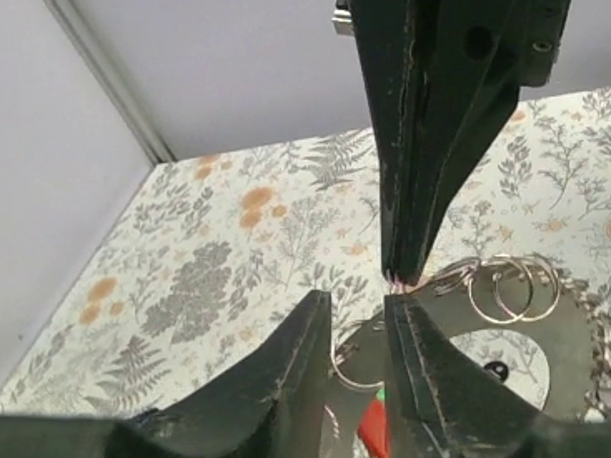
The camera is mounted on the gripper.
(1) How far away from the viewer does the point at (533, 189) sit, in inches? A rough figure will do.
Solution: 25 inches.
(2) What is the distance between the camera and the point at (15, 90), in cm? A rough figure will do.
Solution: 84 centimetres.
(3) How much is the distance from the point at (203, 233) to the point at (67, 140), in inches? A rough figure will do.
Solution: 10 inches.
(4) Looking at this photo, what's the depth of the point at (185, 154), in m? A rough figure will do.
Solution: 1.06 metres.
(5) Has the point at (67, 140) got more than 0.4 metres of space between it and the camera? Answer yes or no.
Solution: Yes.
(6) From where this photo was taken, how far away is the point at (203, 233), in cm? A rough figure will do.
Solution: 82 centimetres.
